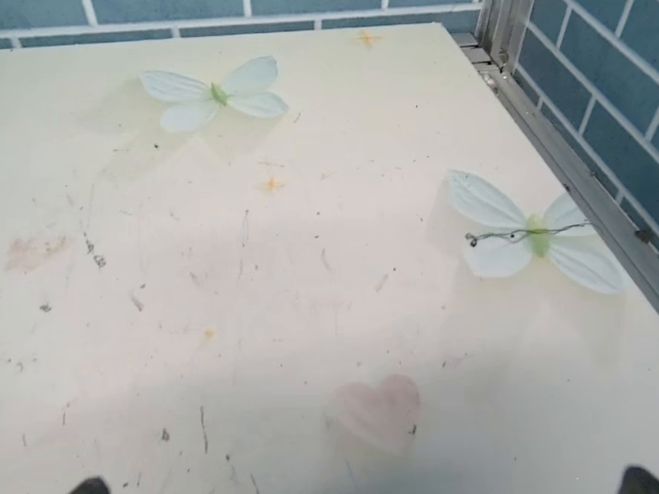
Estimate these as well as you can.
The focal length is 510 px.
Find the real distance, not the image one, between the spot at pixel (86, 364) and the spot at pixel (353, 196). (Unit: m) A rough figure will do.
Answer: About 0.16 m.
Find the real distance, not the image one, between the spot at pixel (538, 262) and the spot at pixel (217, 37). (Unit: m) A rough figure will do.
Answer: About 0.32 m.
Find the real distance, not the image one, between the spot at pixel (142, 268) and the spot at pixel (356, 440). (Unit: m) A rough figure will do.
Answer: About 0.14 m.
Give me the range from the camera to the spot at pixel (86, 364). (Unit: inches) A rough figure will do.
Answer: Looks like 9 in.
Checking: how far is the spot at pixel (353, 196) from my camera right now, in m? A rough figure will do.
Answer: It's roughly 0.31 m from the lens.
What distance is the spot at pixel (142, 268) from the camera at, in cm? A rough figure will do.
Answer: The depth is 27 cm.
